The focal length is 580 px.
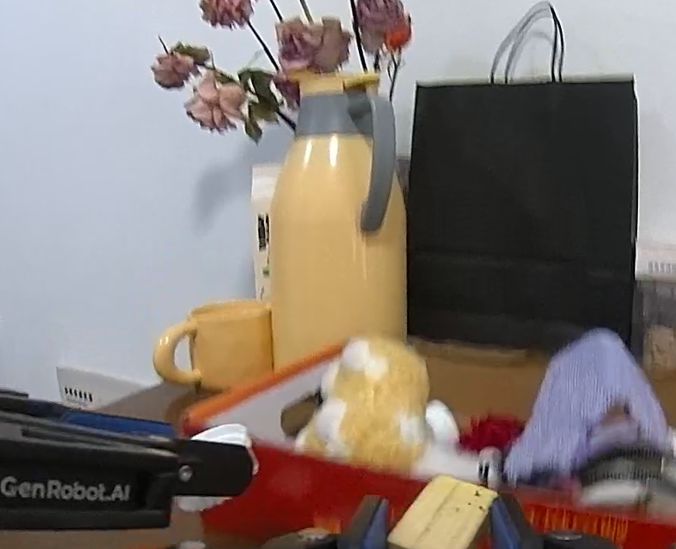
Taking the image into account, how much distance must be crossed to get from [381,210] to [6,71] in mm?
1389

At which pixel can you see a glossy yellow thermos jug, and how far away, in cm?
(338,248), 54.0 cm

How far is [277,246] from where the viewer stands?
1.890 ft

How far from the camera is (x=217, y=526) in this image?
1.039 feet

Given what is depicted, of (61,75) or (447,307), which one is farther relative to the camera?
(61,75)

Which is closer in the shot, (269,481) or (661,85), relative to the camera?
(269,481)

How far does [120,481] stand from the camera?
0.115 metres

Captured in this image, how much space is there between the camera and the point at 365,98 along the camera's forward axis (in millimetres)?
515

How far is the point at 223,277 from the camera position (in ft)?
3.185

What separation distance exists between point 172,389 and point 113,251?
625mm

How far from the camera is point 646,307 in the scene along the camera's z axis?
0.513 m

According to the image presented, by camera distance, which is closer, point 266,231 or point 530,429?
point 530,429

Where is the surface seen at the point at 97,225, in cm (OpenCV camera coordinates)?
(-51.1, -11.8, 115.1)

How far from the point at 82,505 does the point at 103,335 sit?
117.2 cm

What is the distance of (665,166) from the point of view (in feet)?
1.953

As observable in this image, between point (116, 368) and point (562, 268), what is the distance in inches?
37.55

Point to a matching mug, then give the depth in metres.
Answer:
(221,341), 0.587 metres

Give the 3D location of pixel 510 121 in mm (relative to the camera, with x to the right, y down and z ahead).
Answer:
(179, -170, 589)

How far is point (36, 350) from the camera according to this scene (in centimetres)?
136.5
